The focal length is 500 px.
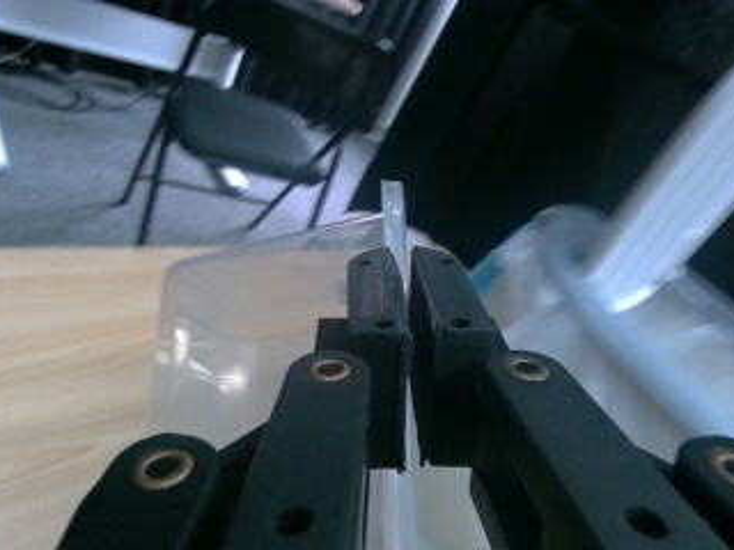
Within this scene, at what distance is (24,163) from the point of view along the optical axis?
1.414m

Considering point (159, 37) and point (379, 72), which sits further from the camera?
point (159, 37)

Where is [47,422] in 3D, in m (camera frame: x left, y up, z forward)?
(0.207, -0.095, 0.313)

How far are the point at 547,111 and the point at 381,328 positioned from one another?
1.517 metres

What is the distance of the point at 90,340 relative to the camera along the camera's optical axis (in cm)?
37.4

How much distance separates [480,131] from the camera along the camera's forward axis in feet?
5.017

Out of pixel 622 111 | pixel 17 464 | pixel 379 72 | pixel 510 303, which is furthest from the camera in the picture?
pixel 622 111

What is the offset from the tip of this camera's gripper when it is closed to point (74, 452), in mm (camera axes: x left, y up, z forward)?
(191, -105, 194)

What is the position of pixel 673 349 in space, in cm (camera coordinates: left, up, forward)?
(-19.6, -4.8, 32.3)

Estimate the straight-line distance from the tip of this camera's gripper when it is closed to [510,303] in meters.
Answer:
0.138

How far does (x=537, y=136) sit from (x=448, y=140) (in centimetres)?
25.8

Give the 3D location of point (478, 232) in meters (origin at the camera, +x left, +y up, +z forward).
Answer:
(-0.356, 0.137, 1.613)

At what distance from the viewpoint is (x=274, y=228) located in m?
1.746

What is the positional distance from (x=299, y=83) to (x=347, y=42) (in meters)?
0.139

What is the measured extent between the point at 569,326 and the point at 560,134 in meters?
1.345

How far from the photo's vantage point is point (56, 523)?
27.5cm

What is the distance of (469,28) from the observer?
4.446ft

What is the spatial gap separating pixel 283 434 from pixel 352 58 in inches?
41.80

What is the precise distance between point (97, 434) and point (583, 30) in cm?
148.1

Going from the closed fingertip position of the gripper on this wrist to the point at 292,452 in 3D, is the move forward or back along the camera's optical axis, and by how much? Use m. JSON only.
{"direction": "back", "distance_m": 0.055}

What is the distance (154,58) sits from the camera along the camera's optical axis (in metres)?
1.716

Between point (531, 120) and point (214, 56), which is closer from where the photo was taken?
point (531, 120)

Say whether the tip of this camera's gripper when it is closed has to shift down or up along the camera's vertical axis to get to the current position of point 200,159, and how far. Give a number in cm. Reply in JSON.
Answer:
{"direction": "up", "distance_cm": 26.5}

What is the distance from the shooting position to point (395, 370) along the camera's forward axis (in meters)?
0.083

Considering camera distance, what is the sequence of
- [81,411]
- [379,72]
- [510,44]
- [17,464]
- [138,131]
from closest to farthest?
[17,464] → [81,411] → [379,72] → [510,44] → [138,131]

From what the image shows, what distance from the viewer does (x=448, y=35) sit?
4.454ft

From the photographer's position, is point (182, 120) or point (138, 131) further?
point (138, 131)
